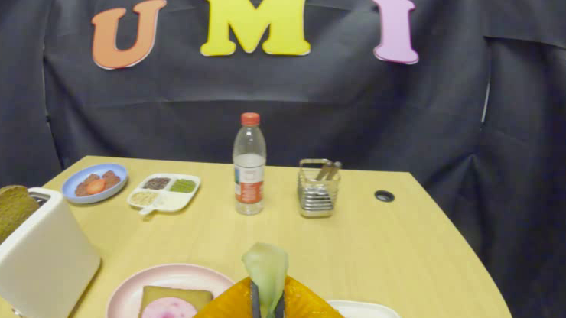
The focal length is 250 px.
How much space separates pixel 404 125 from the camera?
32.09 inches

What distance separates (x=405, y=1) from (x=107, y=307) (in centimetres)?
117.3

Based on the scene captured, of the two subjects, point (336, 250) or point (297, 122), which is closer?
point (336, 250)

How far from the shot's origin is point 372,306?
0.883 ft

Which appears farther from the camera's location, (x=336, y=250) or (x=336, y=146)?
(x=336, y=146)

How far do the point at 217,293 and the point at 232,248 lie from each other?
130mm

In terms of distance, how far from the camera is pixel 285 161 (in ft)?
2.87

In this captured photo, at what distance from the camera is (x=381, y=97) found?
781 mm

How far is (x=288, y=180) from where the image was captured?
25.95 inches

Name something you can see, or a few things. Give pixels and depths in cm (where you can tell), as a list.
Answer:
- leafy greens (265, 270)
- wooden table (394, 248): 40.3 cm

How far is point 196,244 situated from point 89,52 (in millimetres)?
916

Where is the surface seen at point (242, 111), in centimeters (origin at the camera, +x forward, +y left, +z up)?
(80.2, 13.3, 18.0)

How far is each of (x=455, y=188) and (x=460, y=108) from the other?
37.6cm

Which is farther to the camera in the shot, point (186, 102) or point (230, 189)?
point (186, 102)

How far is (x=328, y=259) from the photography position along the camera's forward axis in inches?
15.30

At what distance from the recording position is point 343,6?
650 millimetres

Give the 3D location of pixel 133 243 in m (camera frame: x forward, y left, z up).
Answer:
(0.386, 0.290, -0.185)

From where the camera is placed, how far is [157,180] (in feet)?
1.97
